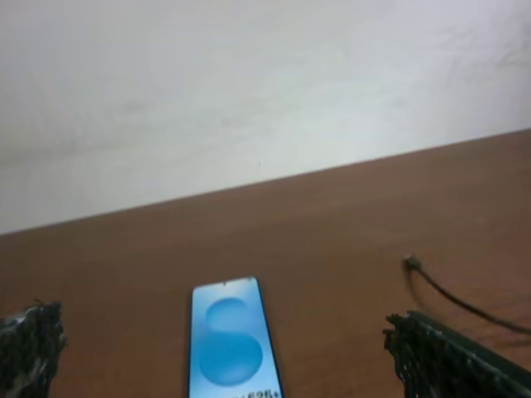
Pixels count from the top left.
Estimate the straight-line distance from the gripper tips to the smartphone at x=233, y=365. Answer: 23.6 cm
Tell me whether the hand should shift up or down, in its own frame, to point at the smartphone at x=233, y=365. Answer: down
